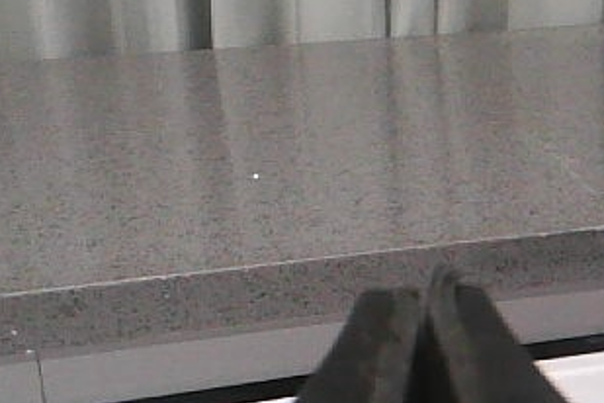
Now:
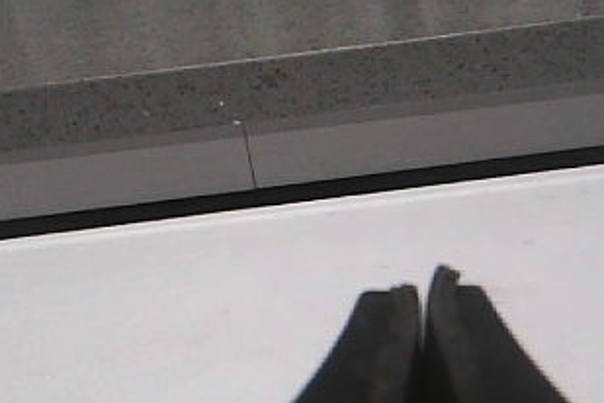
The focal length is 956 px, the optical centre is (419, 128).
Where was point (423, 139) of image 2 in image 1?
[223, 362]
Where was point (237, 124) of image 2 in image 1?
[29, 352]
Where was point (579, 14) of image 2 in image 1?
[376, 246]
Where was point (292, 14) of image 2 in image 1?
[96, 228]
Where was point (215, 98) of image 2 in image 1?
[9, 327]
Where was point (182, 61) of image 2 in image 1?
out of view
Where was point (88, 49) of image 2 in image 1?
out of view
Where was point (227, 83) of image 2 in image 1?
[23, 312]
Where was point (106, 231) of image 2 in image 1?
out of view
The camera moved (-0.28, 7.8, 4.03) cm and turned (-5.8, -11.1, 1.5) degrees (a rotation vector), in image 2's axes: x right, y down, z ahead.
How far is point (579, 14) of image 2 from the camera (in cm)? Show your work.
In image 1: (376, 246)
Lens distortion: small
Corrected for the turn = (376, 246) rotated by (5.8, 11.1, -1.5) degrees = (564, 148)
Shift in y = 148 - 14 = 134 px
Pixels from centre = 148 - 128 = 20 px
Depth = (focal length · move down - pixels from centre · move ahead) / shift = (956 · 7.8 - 20 · 4.03) / 134 = (7456.8 - 80.6) / 134 = 7376.2 / 134 = 55.0 cm
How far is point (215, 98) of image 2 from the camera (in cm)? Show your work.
In image 1: (9, 327)
Lens distortion: small
Corrected for the turn = (9, 327) rotated by (5.8, 11.1, -1.5) degrees = (222, 226)
Shift in y = 226 - 98 = 128 px
Pixels from centre = 226 - 128 = 98 px
Depth = (focal length · move down - pixels from centre · move ahead) / shift = (956 · 7.8 - 98 · 4.03) / 128 = (7456.8 - 394.94) / 128 = 7061.86 / 128 = 55.2 cm
